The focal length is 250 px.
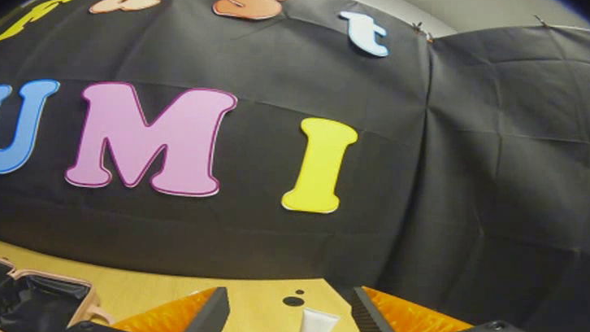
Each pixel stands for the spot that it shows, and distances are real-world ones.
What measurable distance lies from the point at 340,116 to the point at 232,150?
0.304 metres

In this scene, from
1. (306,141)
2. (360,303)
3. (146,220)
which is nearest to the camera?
(360,303)

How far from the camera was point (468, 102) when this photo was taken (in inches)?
26.90

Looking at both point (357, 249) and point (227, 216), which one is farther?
point (357, 249)

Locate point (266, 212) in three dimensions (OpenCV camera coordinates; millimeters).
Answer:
(-70, 130, 601)

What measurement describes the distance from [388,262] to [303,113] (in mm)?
664

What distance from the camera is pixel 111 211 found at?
0.458 meters

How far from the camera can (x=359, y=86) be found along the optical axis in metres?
0.667

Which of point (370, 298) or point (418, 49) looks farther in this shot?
point (418, 49)

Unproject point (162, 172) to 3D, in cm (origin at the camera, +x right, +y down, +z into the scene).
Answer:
(-29.5, 0.6, 49.7)

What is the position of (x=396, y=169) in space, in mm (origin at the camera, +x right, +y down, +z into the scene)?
(327, 2, 747)

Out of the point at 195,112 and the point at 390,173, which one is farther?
the point at 390,173

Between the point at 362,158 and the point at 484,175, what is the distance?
43.8 cm

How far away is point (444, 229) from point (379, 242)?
0.787 ft

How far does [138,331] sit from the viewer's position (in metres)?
0.062

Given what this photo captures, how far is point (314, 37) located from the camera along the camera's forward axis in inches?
24.00

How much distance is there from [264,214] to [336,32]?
648mm

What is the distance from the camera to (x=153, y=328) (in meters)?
0.069

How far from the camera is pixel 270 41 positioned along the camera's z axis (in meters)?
0.566

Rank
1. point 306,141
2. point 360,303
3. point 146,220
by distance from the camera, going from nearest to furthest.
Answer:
point 360,303 < point 146,220 < point 306,141

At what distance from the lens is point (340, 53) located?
2.097 feet

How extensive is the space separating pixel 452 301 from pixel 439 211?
1.205ft

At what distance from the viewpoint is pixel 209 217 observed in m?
0.552
